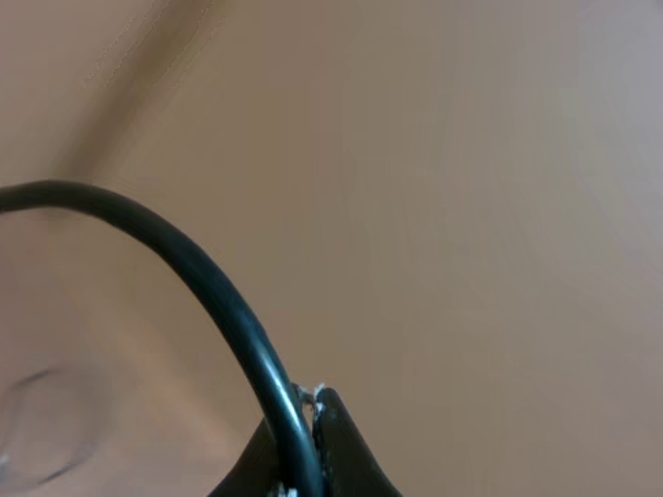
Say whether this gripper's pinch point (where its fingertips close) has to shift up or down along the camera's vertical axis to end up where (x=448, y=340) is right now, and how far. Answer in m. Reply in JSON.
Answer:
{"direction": "down", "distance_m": 0.076}

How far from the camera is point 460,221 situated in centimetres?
50.2

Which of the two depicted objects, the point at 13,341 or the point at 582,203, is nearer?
the point at 582,203

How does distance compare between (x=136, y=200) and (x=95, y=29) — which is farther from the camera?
(x=136, y=200)

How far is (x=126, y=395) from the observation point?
62.7 centimetres

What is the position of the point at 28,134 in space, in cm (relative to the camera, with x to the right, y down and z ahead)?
(-38.7, -14.5, 55.4)

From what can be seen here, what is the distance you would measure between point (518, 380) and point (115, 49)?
62.3 centimetres

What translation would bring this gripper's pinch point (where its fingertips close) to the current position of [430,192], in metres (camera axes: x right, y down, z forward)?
(0.114, -0.096, 0.410)

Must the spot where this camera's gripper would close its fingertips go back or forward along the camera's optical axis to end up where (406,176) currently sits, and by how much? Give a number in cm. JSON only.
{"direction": "forward", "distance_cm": 41.3}

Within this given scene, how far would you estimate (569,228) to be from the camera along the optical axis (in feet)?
1.533

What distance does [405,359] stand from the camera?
571mm

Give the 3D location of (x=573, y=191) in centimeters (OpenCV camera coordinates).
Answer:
(24.4, -5.8, 45.8)

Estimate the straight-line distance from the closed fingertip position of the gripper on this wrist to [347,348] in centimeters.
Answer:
51.2

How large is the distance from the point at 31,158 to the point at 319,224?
40.7 centimetres

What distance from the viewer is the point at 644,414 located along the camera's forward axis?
19.22 inches

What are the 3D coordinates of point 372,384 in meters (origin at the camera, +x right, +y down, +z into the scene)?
(0.054, 0.181, 0.599)

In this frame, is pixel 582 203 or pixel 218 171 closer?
pixel 582 203

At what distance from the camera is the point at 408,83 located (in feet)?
1.581

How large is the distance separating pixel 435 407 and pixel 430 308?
0.136 meters

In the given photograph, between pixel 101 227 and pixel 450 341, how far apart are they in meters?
0.550

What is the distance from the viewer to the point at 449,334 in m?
0.542

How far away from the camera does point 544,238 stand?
478 millimetres

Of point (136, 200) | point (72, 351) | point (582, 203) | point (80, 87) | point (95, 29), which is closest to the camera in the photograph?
point (582, 203)

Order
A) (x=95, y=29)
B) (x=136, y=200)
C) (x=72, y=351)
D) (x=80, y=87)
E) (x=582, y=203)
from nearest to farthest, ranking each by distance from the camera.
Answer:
(x=582, y=203)
(x=95, y=29)
(x=80, y=87)
(x=72, y=351)
(x=136, y=200)

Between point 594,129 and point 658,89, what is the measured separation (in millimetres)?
59

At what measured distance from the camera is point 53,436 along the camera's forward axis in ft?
1.744

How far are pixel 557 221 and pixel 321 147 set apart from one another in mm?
270
